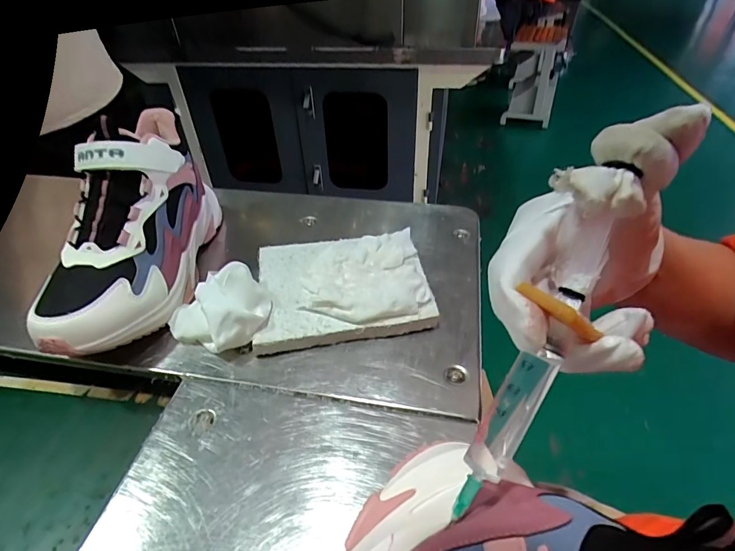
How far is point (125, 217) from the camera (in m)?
0.346
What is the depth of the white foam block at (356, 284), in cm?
39.9
